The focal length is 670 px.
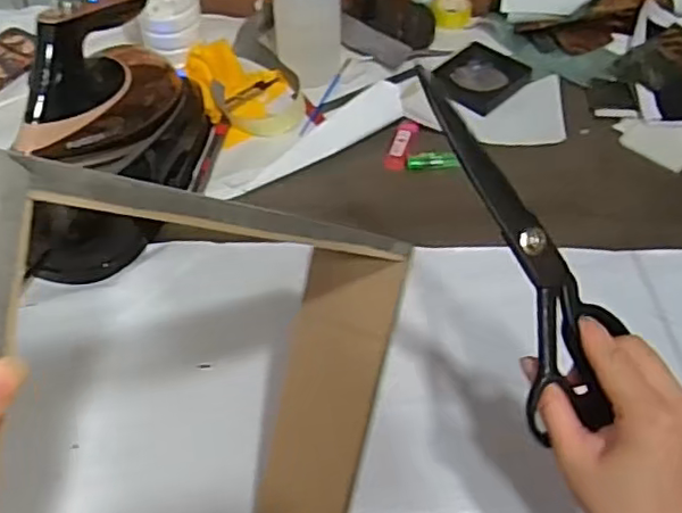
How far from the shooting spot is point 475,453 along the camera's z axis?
54.9 cm

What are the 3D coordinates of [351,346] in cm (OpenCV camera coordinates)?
(0.6, 6.4, 45.9)

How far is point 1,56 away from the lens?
90.2 centimetres

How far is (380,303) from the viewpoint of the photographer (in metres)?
0.451

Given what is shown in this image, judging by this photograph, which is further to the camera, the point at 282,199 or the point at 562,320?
the point at 282,199

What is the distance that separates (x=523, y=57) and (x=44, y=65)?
23.12 inches

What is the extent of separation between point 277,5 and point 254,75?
96mm

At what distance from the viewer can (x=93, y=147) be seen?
2.133 ft

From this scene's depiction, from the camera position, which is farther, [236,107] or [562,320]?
[236,107]

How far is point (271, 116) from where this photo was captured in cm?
83.0

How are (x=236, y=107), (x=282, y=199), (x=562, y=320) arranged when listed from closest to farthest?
(x=562, y=320) < (x=282, y=199) < (x=236, y=107)

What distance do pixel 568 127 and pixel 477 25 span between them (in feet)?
0.709

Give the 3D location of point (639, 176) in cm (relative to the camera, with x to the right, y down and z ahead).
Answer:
(32.3, -8.0, 77.4)

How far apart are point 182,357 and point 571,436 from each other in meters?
0.371

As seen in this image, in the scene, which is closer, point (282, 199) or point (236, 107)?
point (282, 199)

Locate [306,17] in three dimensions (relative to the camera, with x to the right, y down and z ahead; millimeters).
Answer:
(-44, -269, 818)

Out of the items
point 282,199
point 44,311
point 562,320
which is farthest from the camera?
point 282,199

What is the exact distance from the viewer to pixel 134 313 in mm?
651

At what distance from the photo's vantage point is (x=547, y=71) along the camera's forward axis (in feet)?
2.940

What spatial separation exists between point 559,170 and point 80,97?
0.511m

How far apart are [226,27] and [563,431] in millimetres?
724

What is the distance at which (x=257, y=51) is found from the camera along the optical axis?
0.912 metres

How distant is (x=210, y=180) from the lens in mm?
773
